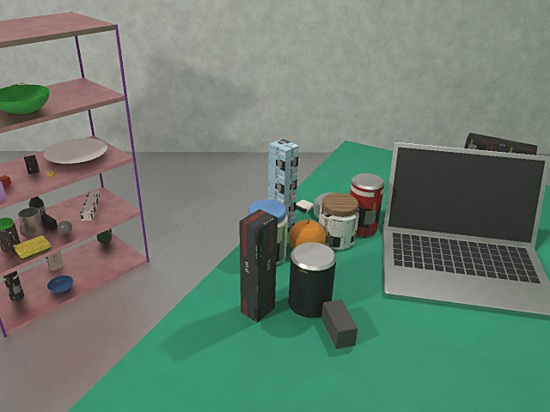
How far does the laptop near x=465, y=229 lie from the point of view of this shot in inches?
The depth is 40.2 inches.

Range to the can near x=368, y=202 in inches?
The can near x=368, y=202 sits about 39.1 inches away.

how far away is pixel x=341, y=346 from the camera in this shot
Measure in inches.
Roughly 30.6 inches from the viewpoint.

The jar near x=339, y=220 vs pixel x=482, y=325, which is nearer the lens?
Pixel x=482, y=325 is closer.

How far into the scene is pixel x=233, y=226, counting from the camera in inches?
That's 102.1 inches.

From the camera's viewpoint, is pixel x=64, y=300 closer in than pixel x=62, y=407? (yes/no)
No.

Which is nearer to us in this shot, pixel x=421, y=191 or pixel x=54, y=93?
It looks like pixel x=421, y=191 is nearer.

